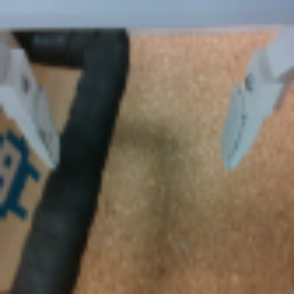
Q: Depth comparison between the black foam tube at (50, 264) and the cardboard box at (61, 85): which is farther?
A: The cardboard box
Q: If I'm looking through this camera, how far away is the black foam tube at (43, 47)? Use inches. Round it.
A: 11in
